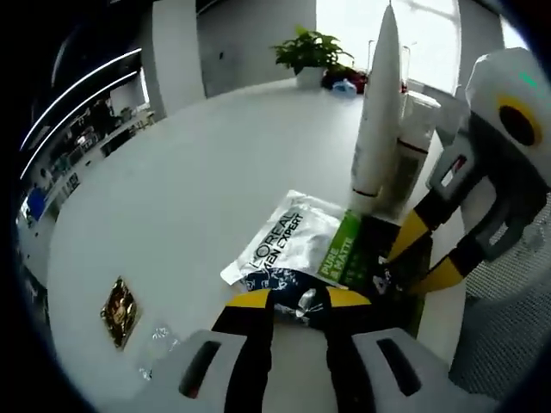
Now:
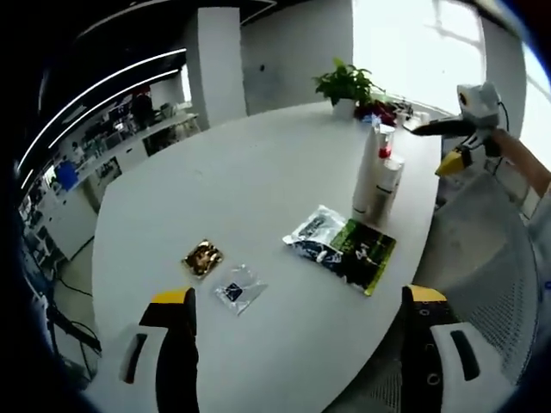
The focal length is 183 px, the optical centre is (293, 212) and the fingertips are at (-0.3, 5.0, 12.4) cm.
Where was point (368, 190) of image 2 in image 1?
[383, 151]
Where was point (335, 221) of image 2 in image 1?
[321, 218]
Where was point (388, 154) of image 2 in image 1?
[407, 90]
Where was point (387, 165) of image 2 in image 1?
[417, 101]
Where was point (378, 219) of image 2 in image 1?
[398, 204]
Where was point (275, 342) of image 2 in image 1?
out of view
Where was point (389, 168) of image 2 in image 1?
[421, 105]
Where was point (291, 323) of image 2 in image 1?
out of view
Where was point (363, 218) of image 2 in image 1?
[372, 205]
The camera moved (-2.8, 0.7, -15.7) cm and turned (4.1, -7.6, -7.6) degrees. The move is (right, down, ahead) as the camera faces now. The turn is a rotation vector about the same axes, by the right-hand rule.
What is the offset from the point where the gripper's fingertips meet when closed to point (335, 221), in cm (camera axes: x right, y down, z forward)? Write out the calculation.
Same point in image 1: (321, 218)
Lens distortion: small
Without the rotation = (321, 218) rotated by (-4.1, 7.6, 7.6) degrees = (345, 237)
Shift in y = 237 - 221 = 16 px
Pixels from centre = 237 - 212 = 25 px
Depth = (focal length * move down - pixels from centre * move ahead) / shift = (183 * 0.7 - 25 * (-15.7)) / 16 = (128.1 - (-392.5)) / 16 = 520.6 / 16 = 32.5 cm
Right of the camera = (x - centre x) * depth / focal length = (335 - 293) * 32.5 / 183 = 7.5 cm
Down from the camera = (y - centre y) * depth / focal length = (221 - 212) * 32.5 / 183 = 1.6 cm
Offset = (right, down, depth) - fingertips = (7.5, 1.6, 32.5) - (-0.3, 5.0, 12.4) = (7.8, -3.4, 20.1) cm
If I closed now, would that point be between the fingertips? no
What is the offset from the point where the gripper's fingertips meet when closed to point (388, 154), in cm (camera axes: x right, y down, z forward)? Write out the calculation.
Same point in image 1: (407, 90)
Lens distortion: too large to triangulate
Estimated depth ~ 26.3 cm
Right of the camera ~ 15.7 cm
Down from the camera ~ -9.6 cm
Offset = (right, down, depth) - fingertips = (15.7, -9.6, 26.3) - (-0.3, 5.0, 12.4) = (16.0, -14.6, 13.9) cm
If I closed now, would that point be between the fingertips? no
